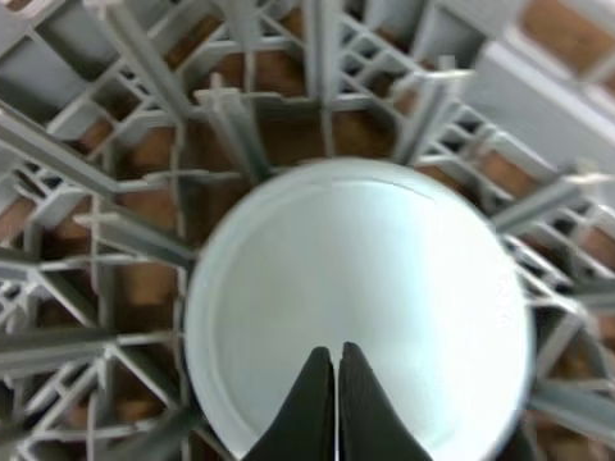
distance from camera to the spot at (490, 36) (cm): 17
how much farther the spot at (296, 135) is than the spot at (149, 227) (cm): 7
viewer distance to the spot at (109, 59) (cm): 22
the spot at (50, 363) distance to camera (cm): 15
the spot at (109, 59)–the spot at (105, 154) distance (cm): 5
the spot at (342, 74) distance from lens (cm): 21
the spot at (105, 154) z distance from camera (cm): 21
